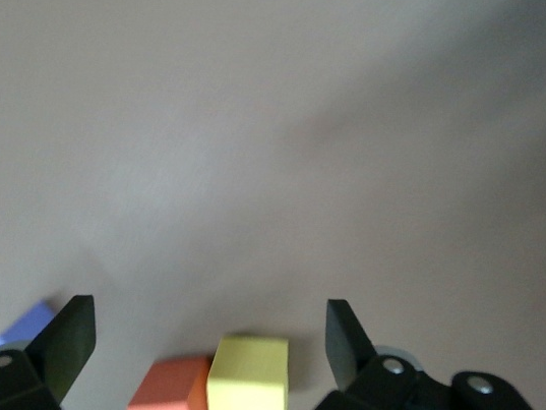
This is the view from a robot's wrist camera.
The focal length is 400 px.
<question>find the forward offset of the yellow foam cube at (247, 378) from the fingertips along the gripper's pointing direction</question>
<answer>14.9 centimetres or so.</answer>
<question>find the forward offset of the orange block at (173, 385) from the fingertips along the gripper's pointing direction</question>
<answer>18.4 centimetres or so.</answer>
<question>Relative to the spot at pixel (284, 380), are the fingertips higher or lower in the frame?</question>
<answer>In the frame, the fingertips appear higher than the spot at pixel (284, 380).</answer>
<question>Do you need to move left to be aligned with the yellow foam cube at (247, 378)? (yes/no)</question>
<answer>no</answer>
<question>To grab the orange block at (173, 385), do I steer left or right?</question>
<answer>Going by the photo, left.</answer>
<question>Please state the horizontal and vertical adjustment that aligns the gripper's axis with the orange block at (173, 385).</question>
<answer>You'd move 4.8 centimetres to the left and 15.2 centimetres down.</answer>
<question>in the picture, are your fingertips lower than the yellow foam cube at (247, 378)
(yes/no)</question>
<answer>No.</answer>
